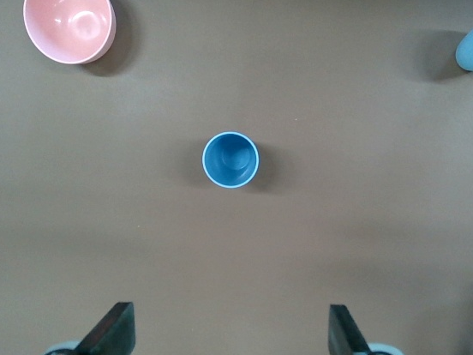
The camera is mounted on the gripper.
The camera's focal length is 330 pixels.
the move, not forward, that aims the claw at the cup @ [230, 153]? left: 2.9 cm, then up: 7.7 cm
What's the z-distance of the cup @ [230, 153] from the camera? ~56.7 cm
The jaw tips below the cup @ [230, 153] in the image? yes
